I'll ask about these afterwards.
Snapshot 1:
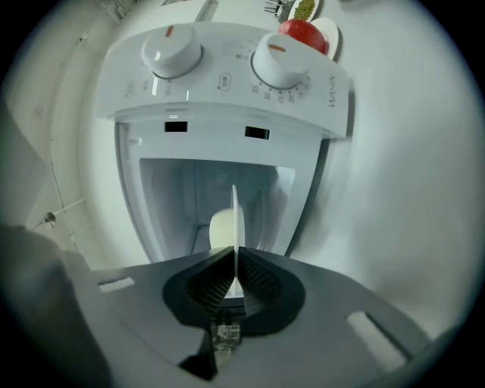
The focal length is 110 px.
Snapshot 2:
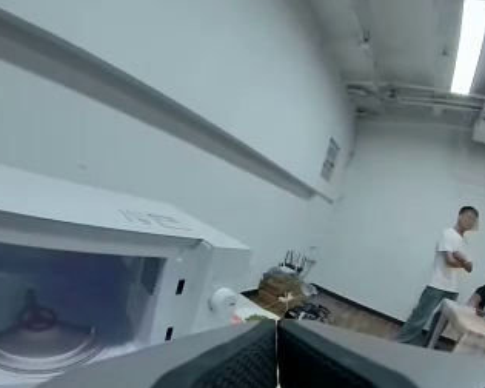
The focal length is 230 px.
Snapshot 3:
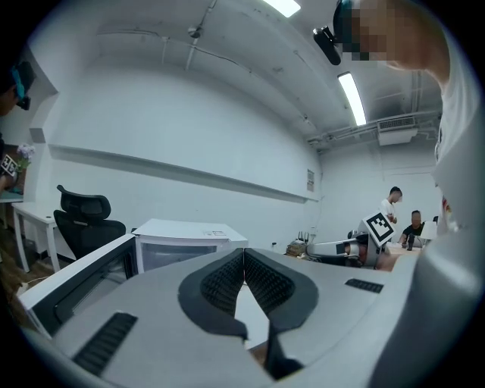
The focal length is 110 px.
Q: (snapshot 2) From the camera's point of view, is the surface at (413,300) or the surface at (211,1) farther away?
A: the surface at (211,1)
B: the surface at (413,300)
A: B
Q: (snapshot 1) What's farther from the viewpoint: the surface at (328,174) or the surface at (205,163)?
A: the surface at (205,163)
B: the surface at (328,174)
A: A
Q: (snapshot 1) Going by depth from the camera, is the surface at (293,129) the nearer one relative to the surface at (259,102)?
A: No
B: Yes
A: A
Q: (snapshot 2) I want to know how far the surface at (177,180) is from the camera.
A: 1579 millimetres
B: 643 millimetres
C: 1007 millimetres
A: A
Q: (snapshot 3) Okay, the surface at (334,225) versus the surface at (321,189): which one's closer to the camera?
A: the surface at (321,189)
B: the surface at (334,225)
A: B
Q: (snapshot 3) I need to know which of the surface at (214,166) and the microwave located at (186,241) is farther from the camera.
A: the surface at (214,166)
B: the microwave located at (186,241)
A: A
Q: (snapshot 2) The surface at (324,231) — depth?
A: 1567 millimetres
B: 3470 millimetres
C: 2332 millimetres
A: B
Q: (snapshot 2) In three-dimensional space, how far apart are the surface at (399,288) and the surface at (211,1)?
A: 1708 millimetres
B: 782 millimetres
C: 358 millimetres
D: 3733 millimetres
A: D
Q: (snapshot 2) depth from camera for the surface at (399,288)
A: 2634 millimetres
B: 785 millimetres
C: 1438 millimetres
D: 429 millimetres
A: A
